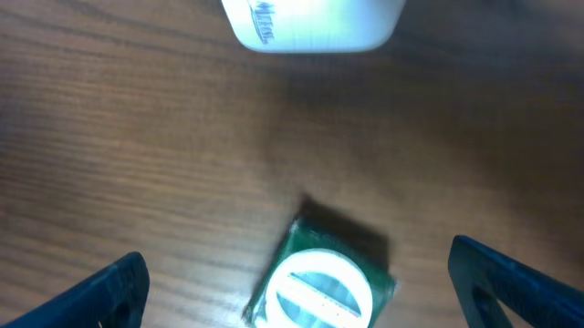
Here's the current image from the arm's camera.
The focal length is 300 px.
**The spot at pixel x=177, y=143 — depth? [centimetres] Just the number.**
19.2

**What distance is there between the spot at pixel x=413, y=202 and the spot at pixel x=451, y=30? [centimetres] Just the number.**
10.8

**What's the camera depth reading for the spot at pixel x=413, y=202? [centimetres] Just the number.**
17.7

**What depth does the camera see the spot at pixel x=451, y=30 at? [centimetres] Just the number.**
17.9

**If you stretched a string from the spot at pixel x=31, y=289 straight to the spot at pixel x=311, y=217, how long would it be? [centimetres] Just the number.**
19.4

